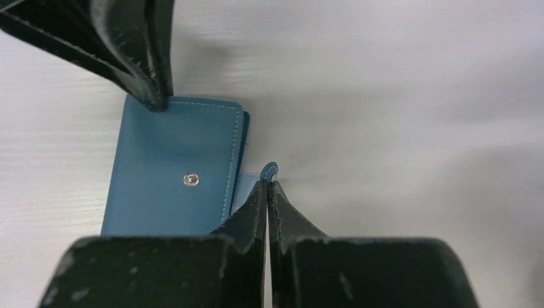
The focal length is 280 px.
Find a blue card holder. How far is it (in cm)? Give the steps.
Location: (182, 142)
Endpoints: (115, 158), (237, 181)
Apparent size = √((237 - 115)² + (181 - 158)²) = 124 px
True size ≈ 7.5 cm
Depth = focal length · true size / apparent size = 280 · 7.5 / 124 = 16.9 cm
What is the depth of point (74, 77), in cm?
17.5
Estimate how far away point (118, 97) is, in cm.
17.9
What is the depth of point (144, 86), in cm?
13.4
